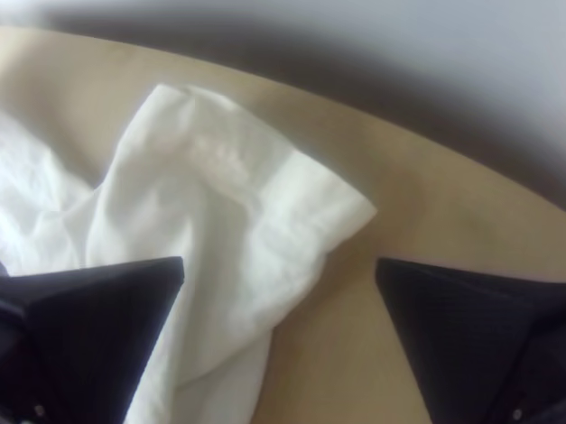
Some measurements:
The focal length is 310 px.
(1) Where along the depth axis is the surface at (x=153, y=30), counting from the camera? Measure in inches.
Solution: 14.3 in
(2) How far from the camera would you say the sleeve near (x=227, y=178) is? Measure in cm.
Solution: 14.8 cm
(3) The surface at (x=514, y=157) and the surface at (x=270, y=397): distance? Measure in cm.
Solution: 33.5 cm
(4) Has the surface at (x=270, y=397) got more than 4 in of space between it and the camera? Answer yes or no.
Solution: yes
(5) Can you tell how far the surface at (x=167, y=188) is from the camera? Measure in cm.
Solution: 15.0 cm
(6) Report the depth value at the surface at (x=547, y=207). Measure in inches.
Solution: 6.2 in
